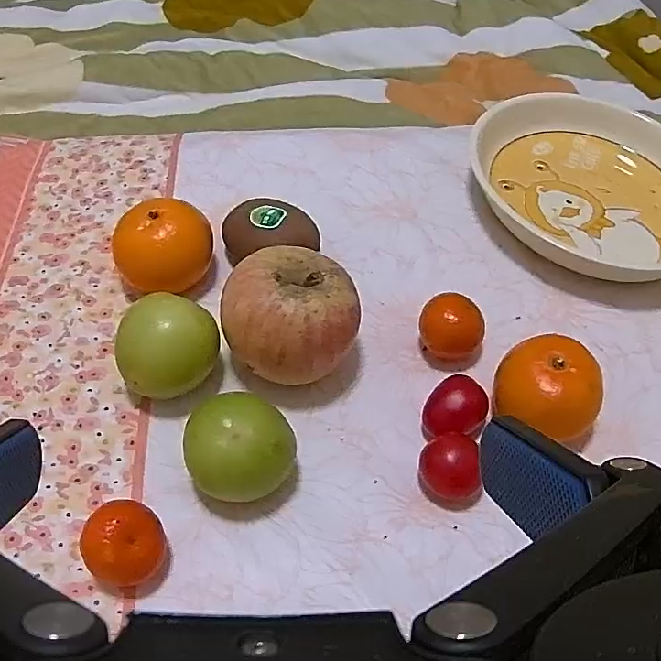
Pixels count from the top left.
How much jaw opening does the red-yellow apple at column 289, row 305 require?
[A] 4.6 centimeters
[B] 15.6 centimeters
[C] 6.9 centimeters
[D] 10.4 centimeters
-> [C]
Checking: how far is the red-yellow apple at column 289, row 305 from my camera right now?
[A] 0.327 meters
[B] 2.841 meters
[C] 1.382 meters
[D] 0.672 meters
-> [A]
